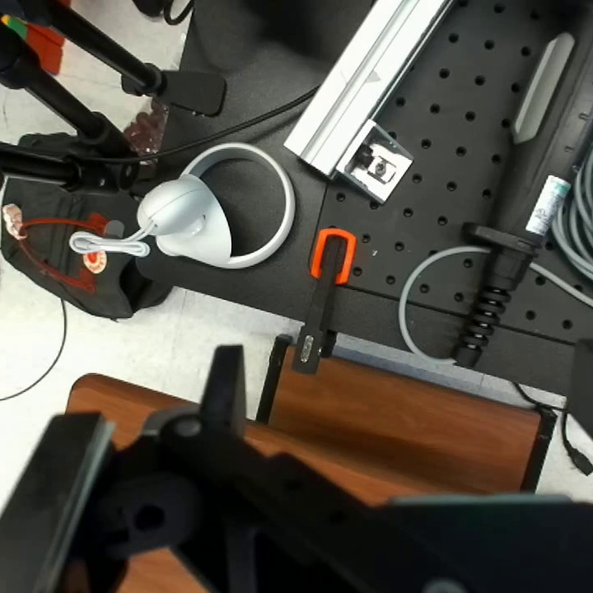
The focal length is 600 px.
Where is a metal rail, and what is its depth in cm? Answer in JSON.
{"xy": [366, 75], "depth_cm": 44.6}
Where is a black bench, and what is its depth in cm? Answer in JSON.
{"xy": [457, 106], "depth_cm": 45.9}
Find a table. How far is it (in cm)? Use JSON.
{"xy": [120, 399], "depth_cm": 47.1}
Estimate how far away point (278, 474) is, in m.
0.097
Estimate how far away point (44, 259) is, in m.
1.216
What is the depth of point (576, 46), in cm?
40.6
